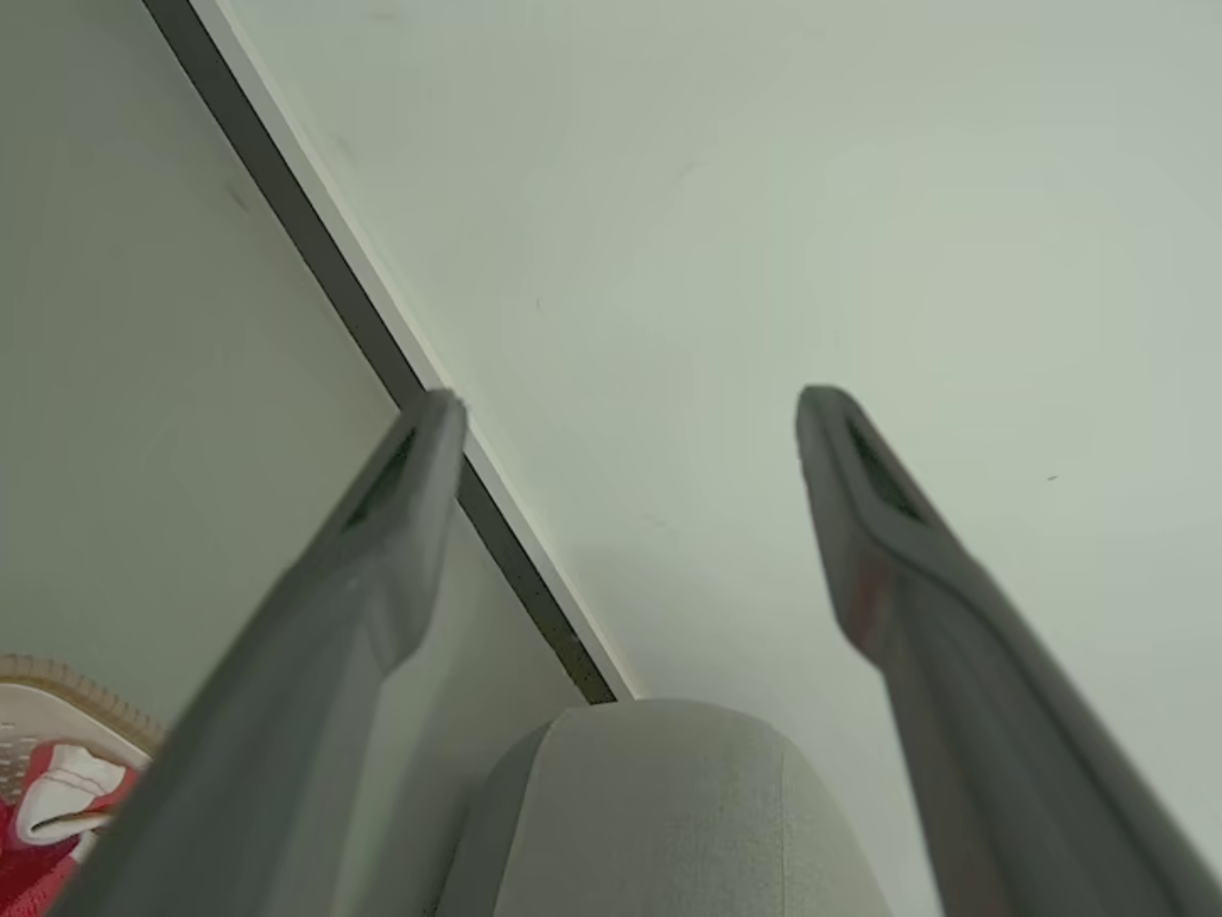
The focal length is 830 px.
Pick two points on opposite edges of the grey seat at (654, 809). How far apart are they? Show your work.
Physical span ≈ 31.8 cm
Edge pixels: (473, 809), (838, 809)
Span in the image = 838 − 473 = 365 px
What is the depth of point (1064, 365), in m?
0.721
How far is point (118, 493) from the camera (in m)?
0.556
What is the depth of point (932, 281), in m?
0.701
